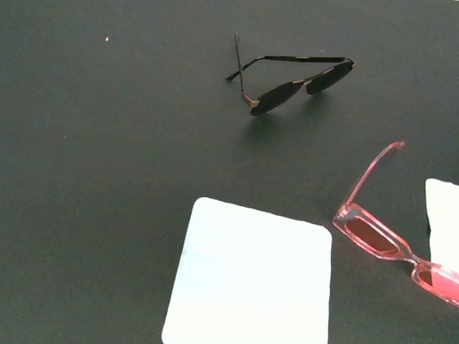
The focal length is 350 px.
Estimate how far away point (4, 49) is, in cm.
40.5
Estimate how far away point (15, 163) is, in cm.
33.7
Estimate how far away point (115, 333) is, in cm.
27.6
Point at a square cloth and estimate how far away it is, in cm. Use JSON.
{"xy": [248, 308], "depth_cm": 29.6}
